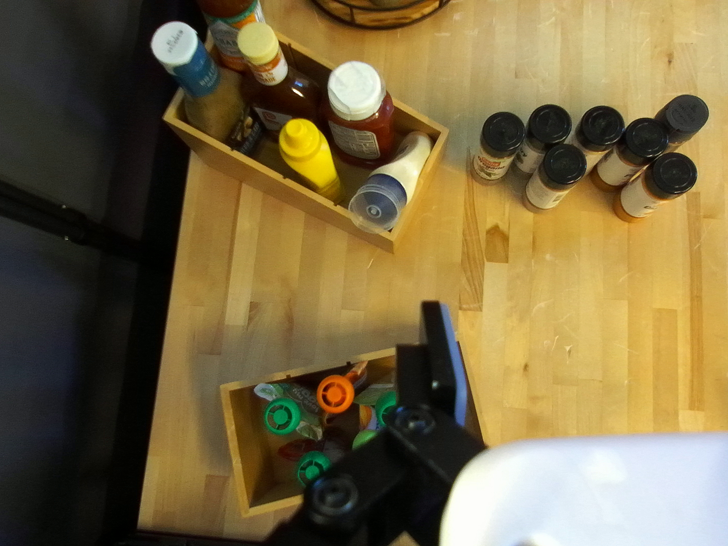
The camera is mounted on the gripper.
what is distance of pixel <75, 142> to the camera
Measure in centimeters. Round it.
73 cm
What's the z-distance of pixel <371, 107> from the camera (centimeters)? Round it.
52 cm
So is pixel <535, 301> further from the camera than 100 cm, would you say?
No
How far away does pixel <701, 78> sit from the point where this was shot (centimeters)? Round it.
66 cm
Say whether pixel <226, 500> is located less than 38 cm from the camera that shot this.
No
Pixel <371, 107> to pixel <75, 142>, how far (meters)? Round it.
0.44 m
